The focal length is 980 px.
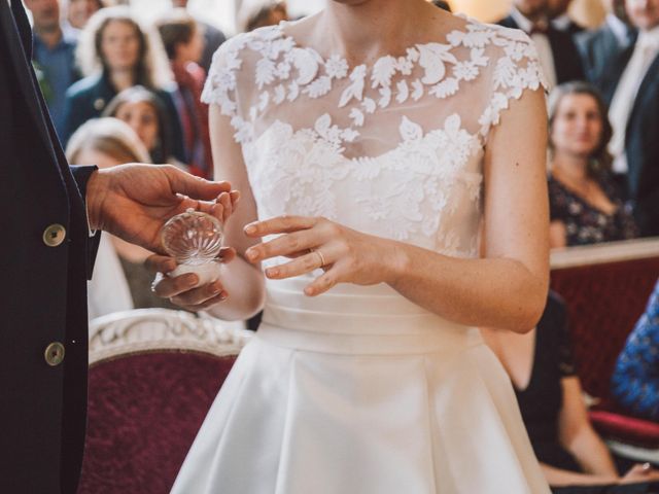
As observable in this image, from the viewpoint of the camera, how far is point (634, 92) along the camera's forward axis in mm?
5492

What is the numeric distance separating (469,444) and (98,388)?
0.81 m

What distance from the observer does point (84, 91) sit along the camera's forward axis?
428cm

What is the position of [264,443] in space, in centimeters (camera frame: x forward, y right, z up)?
(167, -11, -34)

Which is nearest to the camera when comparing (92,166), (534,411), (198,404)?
(92,166)

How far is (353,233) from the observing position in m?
1.41

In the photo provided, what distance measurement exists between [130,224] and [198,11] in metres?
3.37

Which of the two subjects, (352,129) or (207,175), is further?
(207,175)

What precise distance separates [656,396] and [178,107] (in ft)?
8.39

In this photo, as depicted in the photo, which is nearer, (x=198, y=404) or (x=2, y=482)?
(x=2, y=482)

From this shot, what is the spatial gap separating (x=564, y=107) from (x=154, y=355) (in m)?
3.42

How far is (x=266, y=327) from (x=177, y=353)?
365 millimetres

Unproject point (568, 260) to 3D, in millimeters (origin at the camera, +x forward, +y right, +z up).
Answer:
(3973, 975, -57)

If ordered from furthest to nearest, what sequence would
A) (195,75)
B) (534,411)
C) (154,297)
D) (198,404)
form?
(195,75) → (154,297) → (534,411) → (198,404)

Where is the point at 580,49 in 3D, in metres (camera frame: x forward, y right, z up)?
(5.46, 1.40, 1.10)

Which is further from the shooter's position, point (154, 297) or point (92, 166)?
point (154, 297)

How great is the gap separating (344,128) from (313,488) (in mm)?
643

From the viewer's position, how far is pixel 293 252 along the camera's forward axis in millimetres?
1355

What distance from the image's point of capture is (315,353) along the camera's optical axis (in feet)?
5.63

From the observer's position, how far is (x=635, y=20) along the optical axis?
5562 mm

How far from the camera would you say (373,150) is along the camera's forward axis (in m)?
1.75

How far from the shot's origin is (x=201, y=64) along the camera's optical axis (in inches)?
184

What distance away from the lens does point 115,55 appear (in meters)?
4.43
